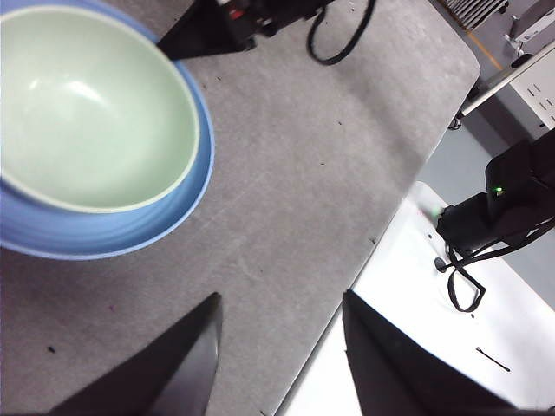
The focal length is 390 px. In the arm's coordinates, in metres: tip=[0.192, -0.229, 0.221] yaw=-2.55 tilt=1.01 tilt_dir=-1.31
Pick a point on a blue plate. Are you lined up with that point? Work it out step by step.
Blue plate: at (35, 229)
Where the gripper would land if lowered vertically: (156, 392)
Gap right in the image: about -0.094 m
Gap up in the image: about 0.077 m
Image right, in the arm's axes = (cos(yaw), sin(yaw)) = (cos(-2.55), sin(-2.55)) = (-0.830, -0.558)
Image up, in the arm's axes = (-sin(yaw), cos(yaw)) = (0.558, -0.830)
Move = gap right * image right + gap up * image up = -0.094 * (-0.830, -0.558) + 0.077 * (0.558, -0.830) = (0.121, -0.011) m
Goal = tip + move = (0.192, -0.229) + (0.121, -0.011) = (0.313, -0.240) m
Distance to move = sqrt(0.121^2 + (-0.011)^2) = 0.121 m
Lined up (within 0.02 m)? 0.121 >= 0.02, so no
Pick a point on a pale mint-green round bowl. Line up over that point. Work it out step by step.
Pale mint-green round bowl: at (101, 132)
Where the gripper would land if lowered vertically: (156, 392)
Gap right in the image: about -0.078 m
Gap up in the image: about 0.166 m
Image right, in the arm's axes = (cos(yaw), sin(yaw)) = (cos(-2.55), sin(-2.55)) = (-0.830, -0.558)
Image up, in the arm's axes = (-sin(yaw), cos(yaw)) = (0.558, -0.830)
Move = gap right * image right + gap up * image up = -0.078 * (-0.830, -0.558) + 0.166 * (0.558, -0.830) = (0.157, -0.094) m
Goal = tip + move = (0.192, -0.229) + (0.157, -0.094) = (0.349, -0.323) m
Distance to move = sqrt(0.157^2 + (-0.094)^2) = 0.183 m
Lined up to begin with (within 0.02 m)? 0.183 >= 0.02, so no
